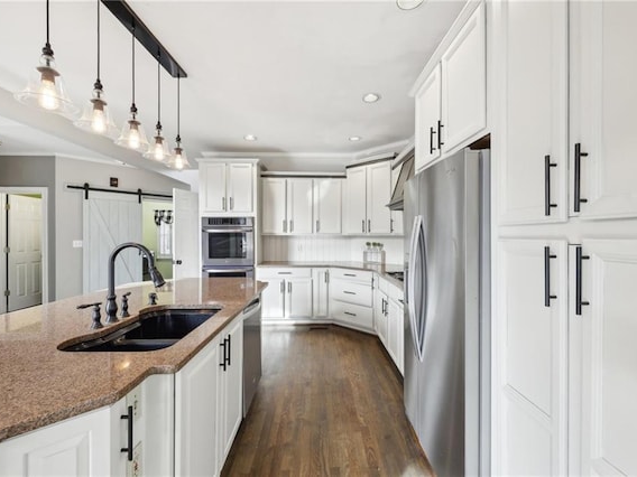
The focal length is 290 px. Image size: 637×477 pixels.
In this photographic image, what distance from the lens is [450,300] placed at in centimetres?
136

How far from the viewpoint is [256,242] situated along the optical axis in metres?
4.11

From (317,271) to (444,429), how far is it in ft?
9.30

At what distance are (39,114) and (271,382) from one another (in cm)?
362

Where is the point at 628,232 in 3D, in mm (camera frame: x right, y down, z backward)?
(748, -15, -685)

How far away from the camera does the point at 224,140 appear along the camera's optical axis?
12.8ft

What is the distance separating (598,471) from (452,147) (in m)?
1.34

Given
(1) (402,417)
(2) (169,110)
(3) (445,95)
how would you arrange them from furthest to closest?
1. (2) (169,110)
2. (1) (402,417)
3. (3) (445,95)

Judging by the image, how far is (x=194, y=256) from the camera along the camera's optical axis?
14.5 ft

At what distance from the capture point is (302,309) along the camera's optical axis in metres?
4.13

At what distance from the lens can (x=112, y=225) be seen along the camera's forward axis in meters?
5.16

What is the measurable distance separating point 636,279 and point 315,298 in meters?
3.63

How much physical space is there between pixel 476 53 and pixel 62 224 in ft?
19.0

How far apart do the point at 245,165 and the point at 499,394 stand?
12.5 ft

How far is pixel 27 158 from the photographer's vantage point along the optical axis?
15.0 ft

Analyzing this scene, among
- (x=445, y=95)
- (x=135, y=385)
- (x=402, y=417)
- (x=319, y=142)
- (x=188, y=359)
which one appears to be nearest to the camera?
(x=135, y=385)

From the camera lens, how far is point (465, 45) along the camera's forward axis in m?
1.38

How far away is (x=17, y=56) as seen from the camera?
2.15 meters

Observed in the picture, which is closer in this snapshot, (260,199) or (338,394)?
(338,394)

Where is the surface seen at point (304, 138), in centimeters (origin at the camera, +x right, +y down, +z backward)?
(-18, -131, -381)

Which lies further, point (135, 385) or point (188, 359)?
point (188, 359)

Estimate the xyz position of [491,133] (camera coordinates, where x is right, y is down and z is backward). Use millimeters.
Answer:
(733, -442, -1211)

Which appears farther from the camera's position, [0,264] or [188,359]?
[0,264]
